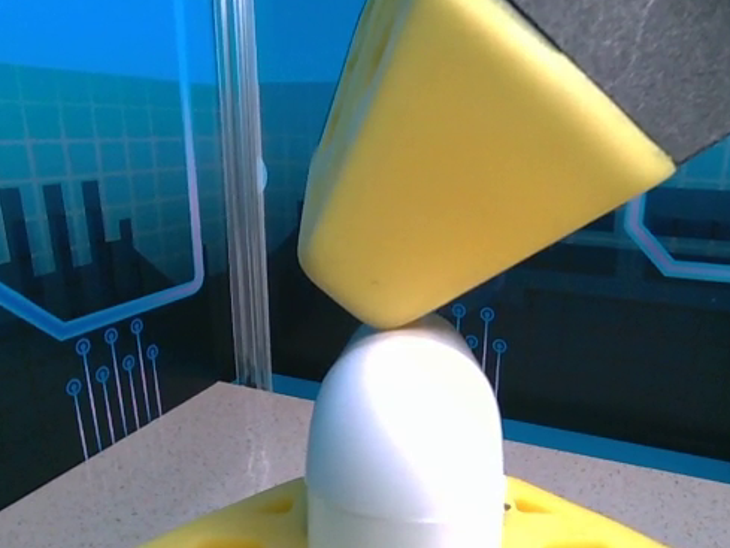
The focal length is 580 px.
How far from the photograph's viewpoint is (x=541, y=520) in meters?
0.07

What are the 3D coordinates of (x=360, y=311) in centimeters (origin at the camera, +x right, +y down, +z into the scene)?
(0.0, 0.5, 7.3)

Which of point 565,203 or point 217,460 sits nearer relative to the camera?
point 565,203

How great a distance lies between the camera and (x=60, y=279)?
59.7 cm

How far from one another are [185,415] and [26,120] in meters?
0.38

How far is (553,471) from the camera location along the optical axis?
23.60 inches

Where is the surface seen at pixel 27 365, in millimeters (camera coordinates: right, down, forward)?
(-326, 88, 571)

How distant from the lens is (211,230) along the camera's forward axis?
78.8cm

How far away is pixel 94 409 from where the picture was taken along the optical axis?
0.64 meters

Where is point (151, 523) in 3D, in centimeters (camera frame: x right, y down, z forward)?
(-19.6, 22.9, 53.1)

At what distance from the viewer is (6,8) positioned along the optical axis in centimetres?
53.1

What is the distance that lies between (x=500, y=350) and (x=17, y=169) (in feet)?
1.80

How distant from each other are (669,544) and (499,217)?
546mm

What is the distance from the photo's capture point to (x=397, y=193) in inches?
2.57

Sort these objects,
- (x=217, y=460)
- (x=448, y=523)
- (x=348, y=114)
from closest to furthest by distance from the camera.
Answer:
1. (x=448, y=523)
2. (x=348, y=114)
3. (x=217, y=460)

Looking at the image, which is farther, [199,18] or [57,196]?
[199,18]

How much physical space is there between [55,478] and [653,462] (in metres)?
0.64

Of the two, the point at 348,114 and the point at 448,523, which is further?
the point at 348,114

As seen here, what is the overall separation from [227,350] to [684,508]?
23.73 inches

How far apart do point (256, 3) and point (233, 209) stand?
26.5 cm

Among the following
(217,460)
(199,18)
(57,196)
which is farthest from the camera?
(199,18)

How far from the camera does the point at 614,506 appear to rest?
0.54m

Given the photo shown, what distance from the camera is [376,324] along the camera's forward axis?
0.243ft
